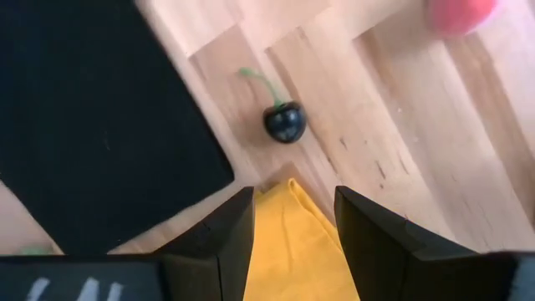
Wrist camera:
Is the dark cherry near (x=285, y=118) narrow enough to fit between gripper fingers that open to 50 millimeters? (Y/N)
Y
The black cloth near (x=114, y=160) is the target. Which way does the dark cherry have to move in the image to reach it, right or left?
Left
